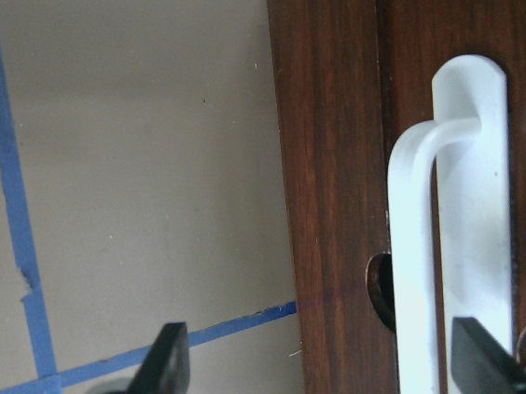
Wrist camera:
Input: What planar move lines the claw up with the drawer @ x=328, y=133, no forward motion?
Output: right by 12 millimeters / up by 72 millimeters
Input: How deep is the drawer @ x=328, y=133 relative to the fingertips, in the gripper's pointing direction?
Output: 81 millimeters
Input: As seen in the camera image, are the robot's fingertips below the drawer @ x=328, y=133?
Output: yes
